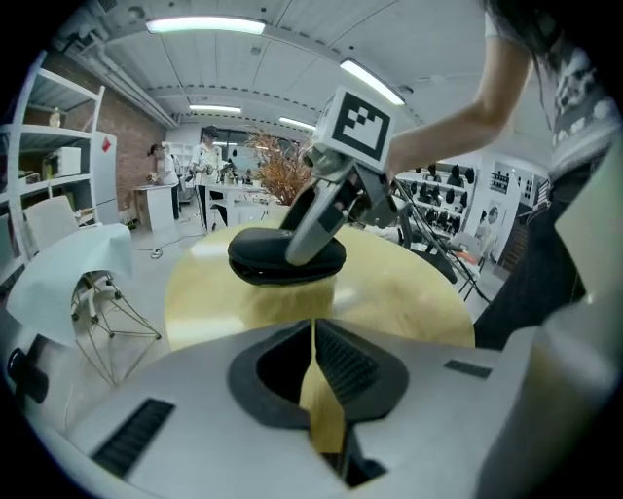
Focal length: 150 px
Question: I need to know if the case at (280, 256) is closer than 0.35 m to the camera. Write 1 for yes and 0 for no.
Answer: 1

Question: Depth of the surface at (186, 220) from the viewer, in m?
Answer: ~2.449 m.

Question: The surface at (300, 294) and the surface at (343, 230): how much farther off is the second one, in m?
Answer: ~0.332 m.

Question: How much farther from the viewer is the surface at (426, 264) than the surface at (295, 275), in m?
Answer: ~0.187 m.

Question: How far from the camera would you say the surface at (279, 194) is, in m?
Answer: ~0.323 m.

Question: I want to know how far the surface at (316, 168) is from the camera. (in m)
Answer: ~0.167 m.

